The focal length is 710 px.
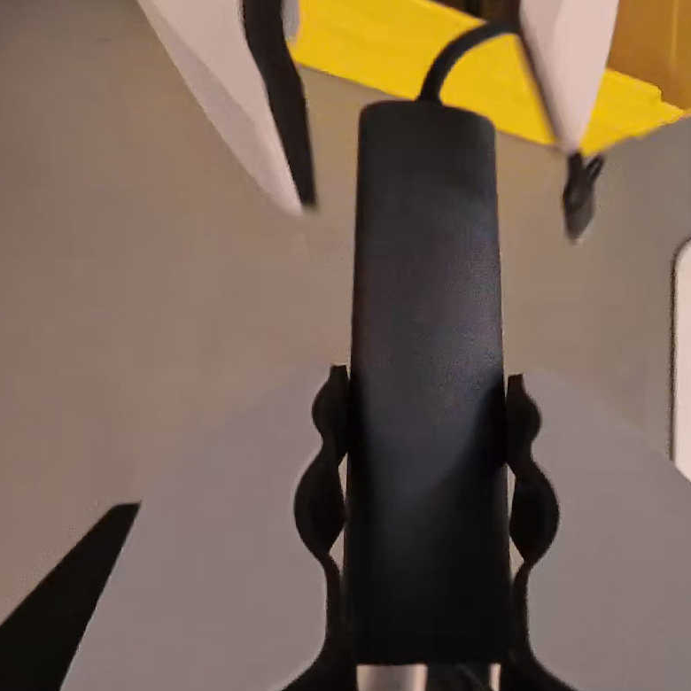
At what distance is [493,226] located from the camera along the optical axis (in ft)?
0.46

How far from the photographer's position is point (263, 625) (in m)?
0.08

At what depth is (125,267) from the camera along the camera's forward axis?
38.5cm

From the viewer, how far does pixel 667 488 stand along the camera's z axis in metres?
0.09

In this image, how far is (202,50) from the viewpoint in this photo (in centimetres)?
13.3

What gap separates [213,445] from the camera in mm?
109
